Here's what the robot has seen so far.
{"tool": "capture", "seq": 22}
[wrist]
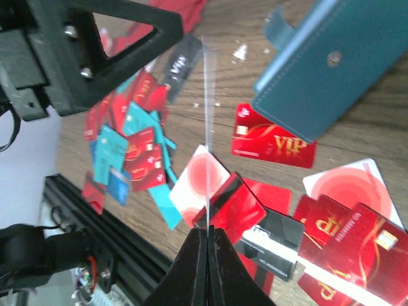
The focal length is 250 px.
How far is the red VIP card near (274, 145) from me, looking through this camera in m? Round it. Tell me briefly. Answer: I'd estimate 0.23 meters.
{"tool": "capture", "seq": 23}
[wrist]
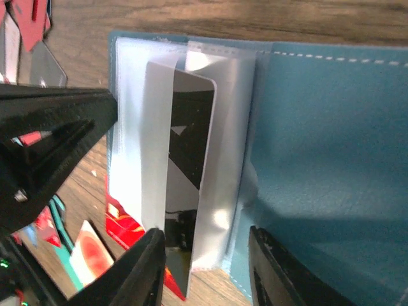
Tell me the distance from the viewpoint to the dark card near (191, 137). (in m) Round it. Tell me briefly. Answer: 0.09 meters from the camera.
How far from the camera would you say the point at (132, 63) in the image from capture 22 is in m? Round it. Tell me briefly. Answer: It's about 0.15 meters away.
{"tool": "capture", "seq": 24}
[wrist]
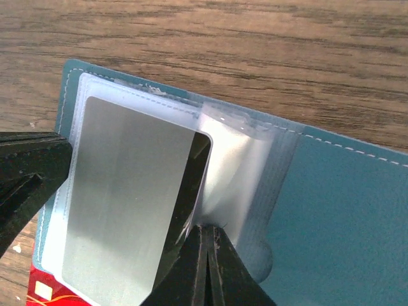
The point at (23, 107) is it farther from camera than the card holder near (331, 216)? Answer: yes
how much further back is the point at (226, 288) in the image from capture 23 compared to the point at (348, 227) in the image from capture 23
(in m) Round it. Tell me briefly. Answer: Estimated 0.05 meters.
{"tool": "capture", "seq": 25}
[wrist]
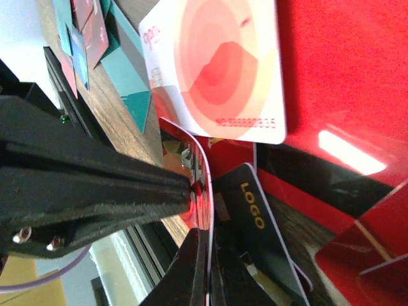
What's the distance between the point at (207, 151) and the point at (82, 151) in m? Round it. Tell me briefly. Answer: Just about 0.05 meters.
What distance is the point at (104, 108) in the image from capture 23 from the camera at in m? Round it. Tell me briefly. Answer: 0.13 meters or so.
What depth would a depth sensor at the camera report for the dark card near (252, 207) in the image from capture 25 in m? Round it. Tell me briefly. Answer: I'd say 0.08 meters.
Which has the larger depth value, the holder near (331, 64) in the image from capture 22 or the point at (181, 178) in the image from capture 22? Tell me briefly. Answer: The point at (181, 178) in the image from capture 22, I'd say.
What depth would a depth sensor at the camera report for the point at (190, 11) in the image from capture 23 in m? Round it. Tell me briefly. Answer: Depth: 0.11 meters.
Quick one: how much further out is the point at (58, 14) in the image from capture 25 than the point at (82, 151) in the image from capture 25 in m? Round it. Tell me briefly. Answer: 0.19 meters behind.
